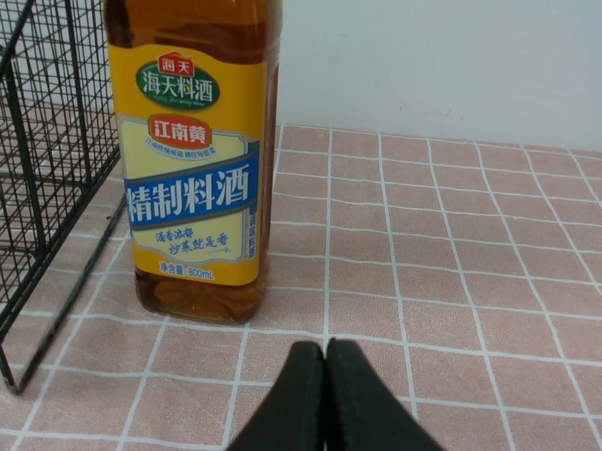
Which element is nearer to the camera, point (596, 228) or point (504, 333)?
point (504, 333)

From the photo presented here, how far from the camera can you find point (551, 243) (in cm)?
45.5

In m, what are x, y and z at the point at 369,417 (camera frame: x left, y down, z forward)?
(-0.010, 0.028, 0.084)

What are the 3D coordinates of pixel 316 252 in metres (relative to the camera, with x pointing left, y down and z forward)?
(-0.011, 0.020, 0.419)

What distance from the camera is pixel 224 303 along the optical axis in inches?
13.13

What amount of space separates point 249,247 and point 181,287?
53mm

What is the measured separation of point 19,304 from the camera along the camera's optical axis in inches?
11.63

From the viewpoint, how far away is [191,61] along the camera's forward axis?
0.792 feet

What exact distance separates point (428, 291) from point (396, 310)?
0.033 metres

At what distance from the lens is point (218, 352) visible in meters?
0.331

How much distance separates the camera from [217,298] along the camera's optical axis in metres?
0.331

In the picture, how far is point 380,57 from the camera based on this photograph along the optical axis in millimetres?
550

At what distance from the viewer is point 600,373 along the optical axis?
0.345 meters

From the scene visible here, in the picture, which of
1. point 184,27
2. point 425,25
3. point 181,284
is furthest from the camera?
point 425,25

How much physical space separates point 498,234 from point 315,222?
0.149 metres

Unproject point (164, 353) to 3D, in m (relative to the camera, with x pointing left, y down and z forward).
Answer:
(0.078, 0.074, 0.327)

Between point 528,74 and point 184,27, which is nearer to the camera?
point 184,27

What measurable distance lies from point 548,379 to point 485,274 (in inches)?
3.81

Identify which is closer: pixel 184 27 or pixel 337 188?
pixel 184 27

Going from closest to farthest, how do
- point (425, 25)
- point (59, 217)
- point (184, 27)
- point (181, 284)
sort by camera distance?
point (184, 27), point (181, 284), point (59, 217), point (425, 25)

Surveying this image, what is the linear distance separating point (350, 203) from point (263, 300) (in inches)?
5.72

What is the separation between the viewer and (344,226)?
451 mm

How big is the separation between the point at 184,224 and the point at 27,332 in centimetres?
12.0
